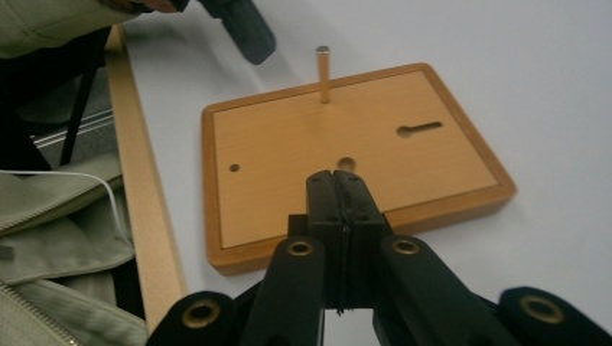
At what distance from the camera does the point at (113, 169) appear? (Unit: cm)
27.6 centimetres.
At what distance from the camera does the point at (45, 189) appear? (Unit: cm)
23.5 centimetres.
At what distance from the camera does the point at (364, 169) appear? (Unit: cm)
18.7 centimetres.
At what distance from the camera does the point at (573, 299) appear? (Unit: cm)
15.7 centimetres.
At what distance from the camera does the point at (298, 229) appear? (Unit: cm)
8.6 centimetres.
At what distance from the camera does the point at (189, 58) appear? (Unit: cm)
29.7 centimetres.
